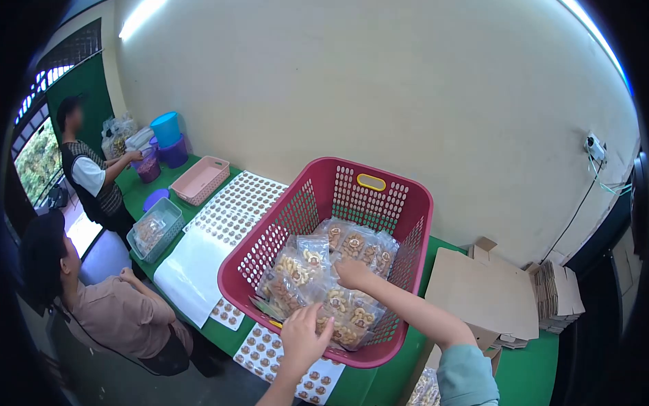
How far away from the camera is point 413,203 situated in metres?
0.654

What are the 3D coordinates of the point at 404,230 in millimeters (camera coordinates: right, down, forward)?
(291, 101, 727)

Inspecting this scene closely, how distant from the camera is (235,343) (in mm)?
534

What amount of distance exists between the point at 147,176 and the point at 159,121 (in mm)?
393

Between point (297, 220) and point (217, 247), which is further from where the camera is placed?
point (217, 247)

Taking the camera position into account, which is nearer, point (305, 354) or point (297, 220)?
point (305, 354)

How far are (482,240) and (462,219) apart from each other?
0.161m

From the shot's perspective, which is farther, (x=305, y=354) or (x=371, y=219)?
(x=371, y=219)

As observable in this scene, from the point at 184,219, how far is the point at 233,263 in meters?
0.642

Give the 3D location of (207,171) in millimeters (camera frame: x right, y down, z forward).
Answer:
(-728, -199, 1155)

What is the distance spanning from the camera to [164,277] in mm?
651

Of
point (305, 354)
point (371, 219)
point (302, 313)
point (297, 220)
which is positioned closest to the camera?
point (305, 354)

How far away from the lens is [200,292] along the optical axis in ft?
2.086

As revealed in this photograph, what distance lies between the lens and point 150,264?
0.690 m

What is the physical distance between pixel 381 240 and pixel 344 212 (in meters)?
0.192

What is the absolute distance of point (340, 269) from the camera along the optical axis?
0.476 m

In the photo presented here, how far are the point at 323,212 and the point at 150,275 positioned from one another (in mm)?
849

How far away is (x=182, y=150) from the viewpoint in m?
1.265

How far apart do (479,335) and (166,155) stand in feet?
6.739

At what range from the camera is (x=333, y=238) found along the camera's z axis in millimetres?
736

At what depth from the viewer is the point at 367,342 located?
486 millimetres

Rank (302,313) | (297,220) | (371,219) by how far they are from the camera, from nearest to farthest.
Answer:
(302,313)
(297,220)
(371,219)

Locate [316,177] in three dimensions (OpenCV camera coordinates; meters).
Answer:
(-0.029, -0.090, 0.738)
